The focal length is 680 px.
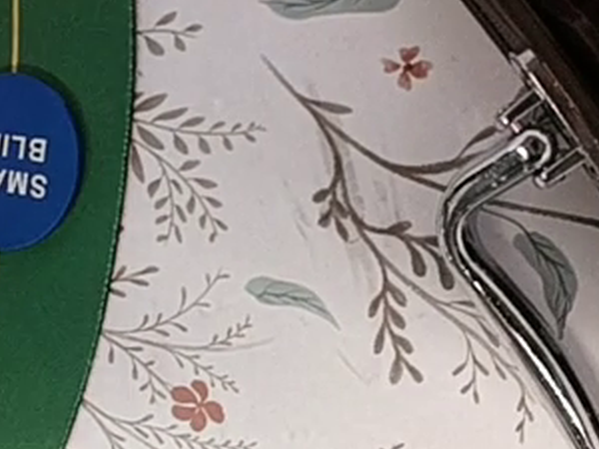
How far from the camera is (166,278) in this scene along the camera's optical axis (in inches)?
6.84

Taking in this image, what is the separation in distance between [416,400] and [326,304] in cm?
3.3

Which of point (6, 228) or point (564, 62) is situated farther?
point (6, 228)

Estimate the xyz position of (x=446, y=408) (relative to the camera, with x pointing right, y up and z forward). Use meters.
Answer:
(0.036, -0.046, 0.163)

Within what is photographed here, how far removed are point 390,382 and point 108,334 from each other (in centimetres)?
7.5

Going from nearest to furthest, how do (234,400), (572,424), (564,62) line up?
(564,62) → (572,424) → (234,400)

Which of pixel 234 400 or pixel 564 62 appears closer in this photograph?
pixel 564 62

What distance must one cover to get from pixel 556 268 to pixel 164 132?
0.341 feet

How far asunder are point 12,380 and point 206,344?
6.0 centimetres

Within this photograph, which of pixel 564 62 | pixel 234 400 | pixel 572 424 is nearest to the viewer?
pixel 564 62

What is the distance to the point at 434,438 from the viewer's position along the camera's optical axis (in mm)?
164

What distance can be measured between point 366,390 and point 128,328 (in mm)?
64

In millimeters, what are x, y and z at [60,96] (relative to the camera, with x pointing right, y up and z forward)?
(-63, 34, 171)

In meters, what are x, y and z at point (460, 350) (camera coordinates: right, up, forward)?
(0.039, -0.031, 0.162)

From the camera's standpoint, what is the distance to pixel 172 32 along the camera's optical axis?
171 millimetres

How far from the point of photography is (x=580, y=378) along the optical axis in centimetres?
15.7

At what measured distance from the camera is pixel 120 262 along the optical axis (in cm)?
17.6

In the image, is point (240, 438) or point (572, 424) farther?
point (240, 438)

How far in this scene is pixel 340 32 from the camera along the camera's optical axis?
164 mm

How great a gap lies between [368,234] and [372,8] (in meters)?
0.056

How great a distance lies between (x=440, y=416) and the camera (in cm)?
16.3

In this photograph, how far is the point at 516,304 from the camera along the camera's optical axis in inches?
5.97

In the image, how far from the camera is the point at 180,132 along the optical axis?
172mm
